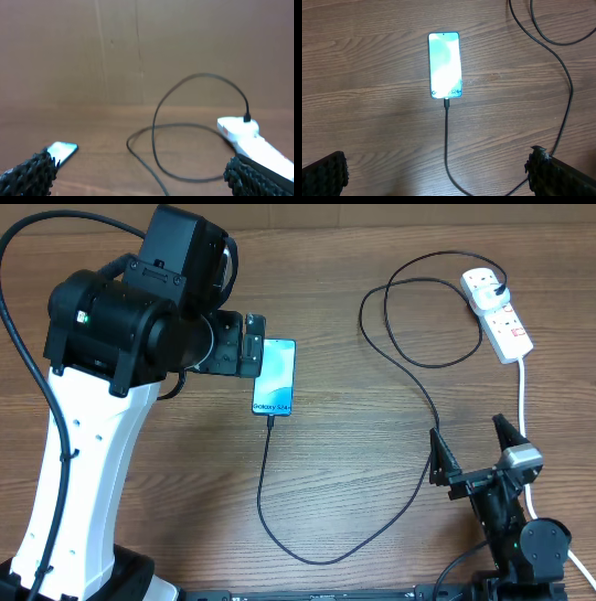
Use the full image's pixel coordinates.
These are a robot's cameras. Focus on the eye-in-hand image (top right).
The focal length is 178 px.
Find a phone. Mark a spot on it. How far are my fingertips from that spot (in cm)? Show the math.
Where the fingertips would meet: at (430, 161), depth ≈ 9.5 cm
Phone: at (445, 65), depth ≈ 42.5 cm
Forward = object depth − fingertip depth = 42.5 − 9.5 = 33.0 cm
Right of the fingertips ≈ 3.2 cm
Down from the fingertips ≈ -11.4 cm
Straight-line distance = √(forward² + right² + down²) = √(33.0² + 3.2² + (-11.4)²) = 35.1 cm
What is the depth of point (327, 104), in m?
0.426
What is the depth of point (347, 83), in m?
0.426
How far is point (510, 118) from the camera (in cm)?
43.9
